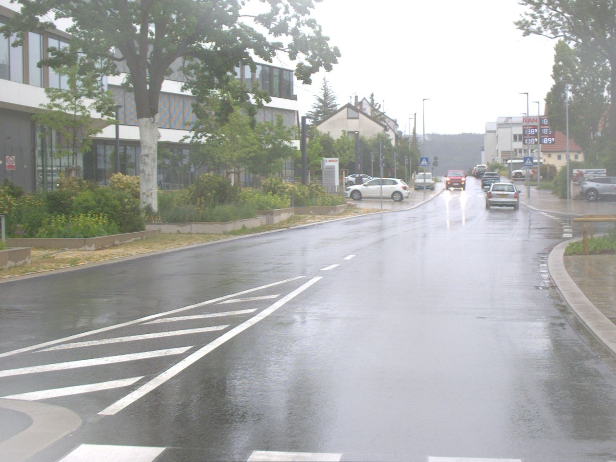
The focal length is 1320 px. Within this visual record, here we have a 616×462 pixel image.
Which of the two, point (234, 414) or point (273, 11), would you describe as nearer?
point (234, 414)

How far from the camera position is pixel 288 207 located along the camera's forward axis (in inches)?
1821

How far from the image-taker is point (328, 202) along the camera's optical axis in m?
54.8

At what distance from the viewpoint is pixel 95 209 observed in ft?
102

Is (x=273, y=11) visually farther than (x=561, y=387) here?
Yes

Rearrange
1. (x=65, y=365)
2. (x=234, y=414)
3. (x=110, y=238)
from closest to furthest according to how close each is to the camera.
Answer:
(x=234, y=414), (x=65, y=365), (x=110, y=238)

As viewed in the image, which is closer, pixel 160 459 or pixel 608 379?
pixel 160 459

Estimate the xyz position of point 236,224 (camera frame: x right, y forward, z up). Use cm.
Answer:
(-192, 3556, 17)

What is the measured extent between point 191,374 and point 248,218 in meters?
26.8

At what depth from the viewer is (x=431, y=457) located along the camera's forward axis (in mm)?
7321

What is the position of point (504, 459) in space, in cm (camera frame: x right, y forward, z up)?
(109, 736, -126)

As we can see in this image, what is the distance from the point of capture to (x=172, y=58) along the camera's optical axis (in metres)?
39.3

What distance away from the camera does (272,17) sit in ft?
129

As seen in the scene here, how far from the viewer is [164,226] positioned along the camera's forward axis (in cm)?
3284

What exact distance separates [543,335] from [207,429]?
4.87 meters

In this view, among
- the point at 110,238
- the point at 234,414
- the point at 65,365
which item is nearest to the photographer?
the point at 234,414

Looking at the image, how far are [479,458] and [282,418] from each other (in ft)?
4.76

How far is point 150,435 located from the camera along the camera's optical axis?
7673mm

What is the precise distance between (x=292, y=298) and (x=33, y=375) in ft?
22.9

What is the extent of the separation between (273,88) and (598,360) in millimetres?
31879

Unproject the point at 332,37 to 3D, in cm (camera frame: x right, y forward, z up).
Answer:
(75, 4076, 593)

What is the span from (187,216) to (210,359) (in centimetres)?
2512

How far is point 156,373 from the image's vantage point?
33.6 feet
